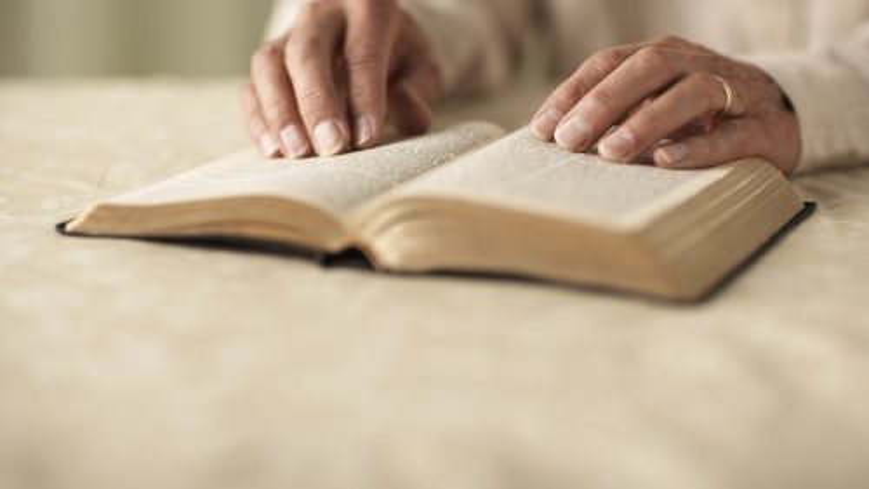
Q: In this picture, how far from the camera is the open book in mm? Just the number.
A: 624
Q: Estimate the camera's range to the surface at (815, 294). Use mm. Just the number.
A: 632
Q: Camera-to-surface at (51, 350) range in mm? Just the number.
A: 593
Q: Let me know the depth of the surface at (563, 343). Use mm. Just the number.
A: 586
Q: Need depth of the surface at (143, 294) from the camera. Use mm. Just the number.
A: 637
